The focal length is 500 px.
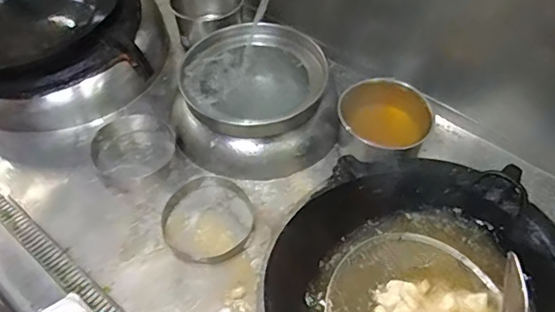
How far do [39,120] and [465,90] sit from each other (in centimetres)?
95.4

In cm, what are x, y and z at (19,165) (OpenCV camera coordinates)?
(-57.1, 2.1, 110.0)

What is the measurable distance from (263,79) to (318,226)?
0.384m

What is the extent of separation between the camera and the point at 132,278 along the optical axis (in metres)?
0.913

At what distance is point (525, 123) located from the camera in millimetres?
1067

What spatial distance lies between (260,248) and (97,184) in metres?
0.380

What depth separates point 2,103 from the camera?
1.106 meters

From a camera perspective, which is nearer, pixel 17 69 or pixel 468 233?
pixel 468 233

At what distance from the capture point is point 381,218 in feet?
2.787

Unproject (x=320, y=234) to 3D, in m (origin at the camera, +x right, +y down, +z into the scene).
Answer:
(0.071, 0.130, 0.816)

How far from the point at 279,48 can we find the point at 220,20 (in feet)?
0.714

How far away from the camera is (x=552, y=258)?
760 millimetres

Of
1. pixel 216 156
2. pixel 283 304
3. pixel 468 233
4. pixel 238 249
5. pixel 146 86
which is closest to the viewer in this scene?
pixel 283 304

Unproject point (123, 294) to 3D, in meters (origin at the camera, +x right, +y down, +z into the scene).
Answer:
(-0.278, 0.249, 0.895)

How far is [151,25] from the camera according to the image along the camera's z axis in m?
1.242

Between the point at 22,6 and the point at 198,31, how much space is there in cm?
43.0

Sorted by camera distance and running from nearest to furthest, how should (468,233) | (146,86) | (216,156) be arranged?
1. (468,233)
2. (216,156)
3. (146,86)

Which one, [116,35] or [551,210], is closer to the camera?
[551,210]

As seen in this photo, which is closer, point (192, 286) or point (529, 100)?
point (192, 286)

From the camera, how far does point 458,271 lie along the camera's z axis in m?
0.776

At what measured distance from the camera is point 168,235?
972 mm

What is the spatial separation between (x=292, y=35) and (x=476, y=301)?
65.4 cm

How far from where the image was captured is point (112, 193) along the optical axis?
3.371 feet
